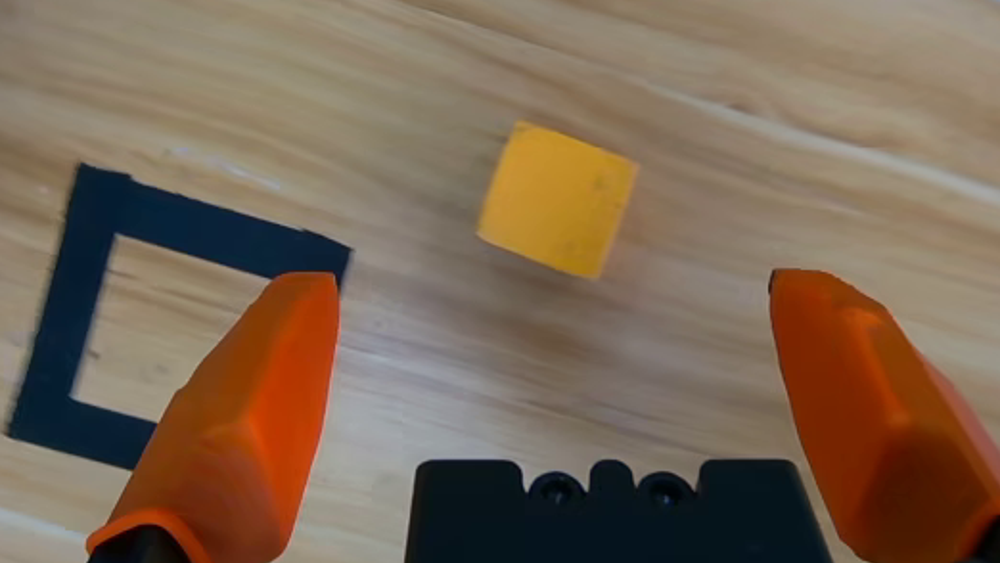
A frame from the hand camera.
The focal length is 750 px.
Input: How wide is the yellow cube from the gripper's point of view in centimetres?
Output: 4.1 centimeters.
